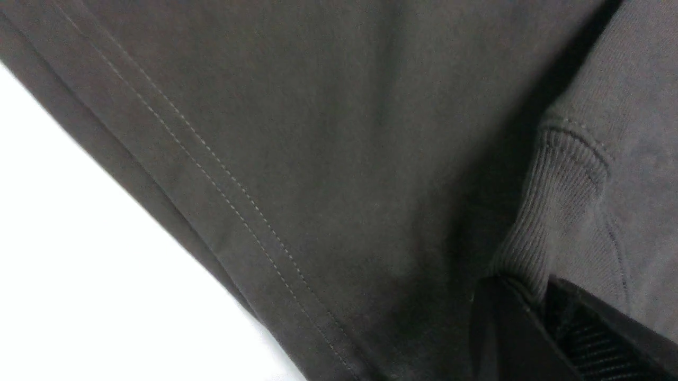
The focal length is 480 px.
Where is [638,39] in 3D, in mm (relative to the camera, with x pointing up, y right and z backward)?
(52, 99, -160)

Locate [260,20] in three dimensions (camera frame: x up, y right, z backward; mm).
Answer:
(57, -26, -156)

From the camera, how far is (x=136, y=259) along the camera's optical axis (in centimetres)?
16.8

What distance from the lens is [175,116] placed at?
162mm

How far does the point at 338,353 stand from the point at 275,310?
0.029 m

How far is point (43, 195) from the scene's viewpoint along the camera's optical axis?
16.2cm

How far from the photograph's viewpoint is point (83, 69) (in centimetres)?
15.5

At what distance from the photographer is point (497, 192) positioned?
0.173 metres

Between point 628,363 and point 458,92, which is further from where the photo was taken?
point 458,92

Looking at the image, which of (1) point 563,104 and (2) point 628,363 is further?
(1) point 563,104

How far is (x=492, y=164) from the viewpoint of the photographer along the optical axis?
0.564ft

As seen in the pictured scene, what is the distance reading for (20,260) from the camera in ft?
0.545

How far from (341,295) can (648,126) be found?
4.77 inches

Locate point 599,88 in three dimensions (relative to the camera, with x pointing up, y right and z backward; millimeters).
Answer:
(36, 85, -158)

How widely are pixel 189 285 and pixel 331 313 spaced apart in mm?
52

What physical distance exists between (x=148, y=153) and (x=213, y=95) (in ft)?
0.096

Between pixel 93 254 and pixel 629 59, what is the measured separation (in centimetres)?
19.4

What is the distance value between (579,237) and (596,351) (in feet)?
0.270

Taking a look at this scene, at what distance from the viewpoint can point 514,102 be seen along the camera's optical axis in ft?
0.552

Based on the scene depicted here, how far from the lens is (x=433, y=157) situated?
17.1 cm

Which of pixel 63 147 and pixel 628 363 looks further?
pixel 63 147
